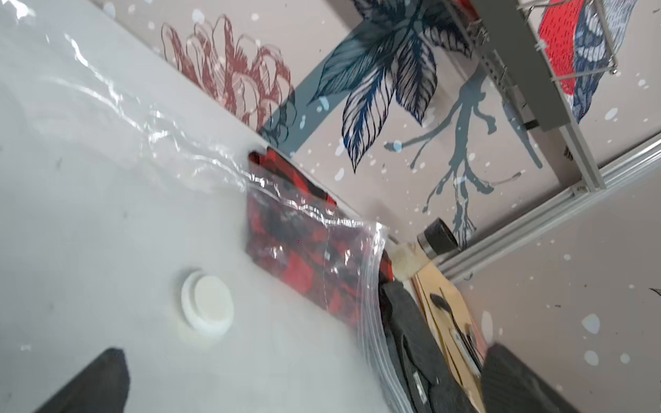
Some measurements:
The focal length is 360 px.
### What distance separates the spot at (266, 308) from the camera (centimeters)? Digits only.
38.1

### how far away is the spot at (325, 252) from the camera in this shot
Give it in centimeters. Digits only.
46.7

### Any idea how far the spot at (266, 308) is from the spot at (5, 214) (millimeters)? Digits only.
236

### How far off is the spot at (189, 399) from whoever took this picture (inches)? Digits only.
10.5

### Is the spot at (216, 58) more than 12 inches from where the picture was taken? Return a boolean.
true

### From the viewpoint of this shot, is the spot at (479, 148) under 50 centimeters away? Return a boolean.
false

